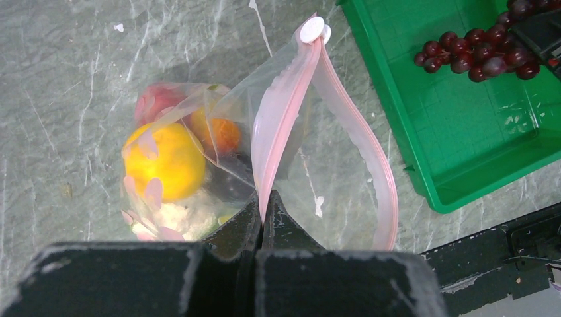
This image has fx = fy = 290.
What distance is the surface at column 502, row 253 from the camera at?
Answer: 44.5 cm
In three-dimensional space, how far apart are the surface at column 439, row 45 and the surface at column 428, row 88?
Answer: 7.4 cm
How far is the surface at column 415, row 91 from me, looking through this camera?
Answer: 41.4 cm
